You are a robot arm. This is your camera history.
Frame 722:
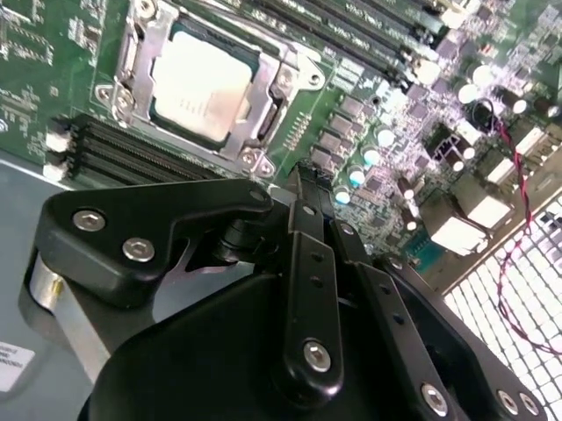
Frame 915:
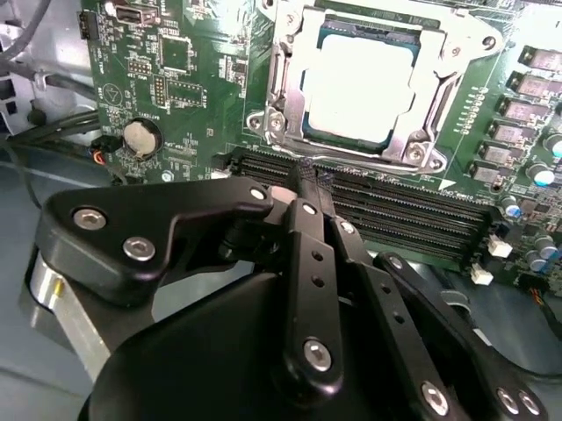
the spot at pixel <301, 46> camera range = 15.3 centimeters.
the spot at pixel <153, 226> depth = 7.8 centimeters.
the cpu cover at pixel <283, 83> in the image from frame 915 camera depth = 16.4 centimeters.
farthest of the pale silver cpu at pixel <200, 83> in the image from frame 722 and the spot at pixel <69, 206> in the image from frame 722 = The pale silver cpu at pixel <200, 83> in the image from frame 722.
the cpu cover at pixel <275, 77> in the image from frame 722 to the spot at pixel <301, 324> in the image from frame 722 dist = 13.1 centimeters.
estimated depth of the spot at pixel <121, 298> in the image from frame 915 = 6.8 centimeters.
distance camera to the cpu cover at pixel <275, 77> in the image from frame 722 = 16.6 centimeters.
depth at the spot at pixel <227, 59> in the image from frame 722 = 16.0 centimeters.
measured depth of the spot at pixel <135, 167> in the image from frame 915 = 21.9 centimeters.
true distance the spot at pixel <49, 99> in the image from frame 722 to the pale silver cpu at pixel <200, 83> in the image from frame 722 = 8.8 centimeters.
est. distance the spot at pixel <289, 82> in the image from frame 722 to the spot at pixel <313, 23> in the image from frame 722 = 2.7 centimeters.
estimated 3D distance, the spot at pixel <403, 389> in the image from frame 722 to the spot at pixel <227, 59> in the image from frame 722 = 14.8 centimeters.
